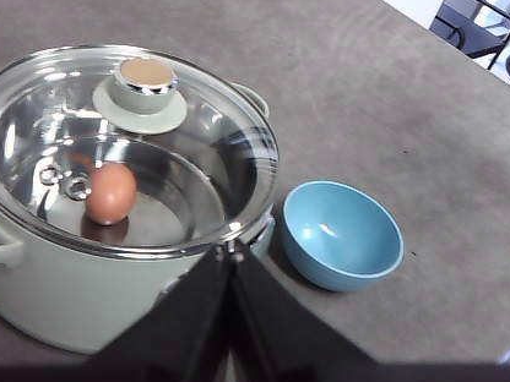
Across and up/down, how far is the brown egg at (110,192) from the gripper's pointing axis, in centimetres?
9.9cm left, 13.1cm down

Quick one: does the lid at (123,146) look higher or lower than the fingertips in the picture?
higher

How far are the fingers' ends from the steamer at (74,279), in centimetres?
approximately 25.2cm

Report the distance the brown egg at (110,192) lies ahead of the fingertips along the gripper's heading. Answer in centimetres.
approximately 31.2cm

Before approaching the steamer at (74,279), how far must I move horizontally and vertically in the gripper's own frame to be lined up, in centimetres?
9.9cm left, 13.4cm down

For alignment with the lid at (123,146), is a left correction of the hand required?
yep

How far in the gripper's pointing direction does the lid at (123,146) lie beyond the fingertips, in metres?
approximately 0.382m

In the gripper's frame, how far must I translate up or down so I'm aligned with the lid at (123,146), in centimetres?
11.5cm down

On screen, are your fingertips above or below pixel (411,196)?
below

